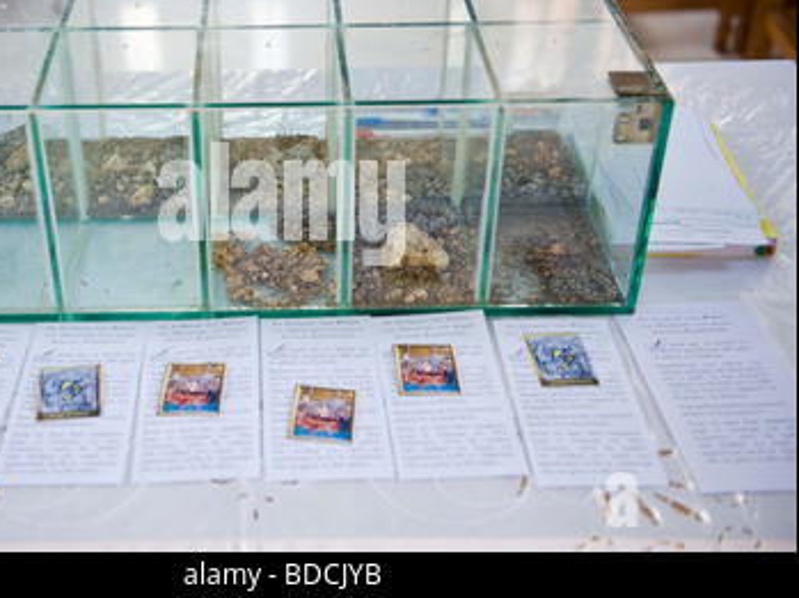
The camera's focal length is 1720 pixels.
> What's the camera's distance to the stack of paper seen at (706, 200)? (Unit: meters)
1.46
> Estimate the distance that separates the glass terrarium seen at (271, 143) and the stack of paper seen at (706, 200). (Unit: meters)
0.39
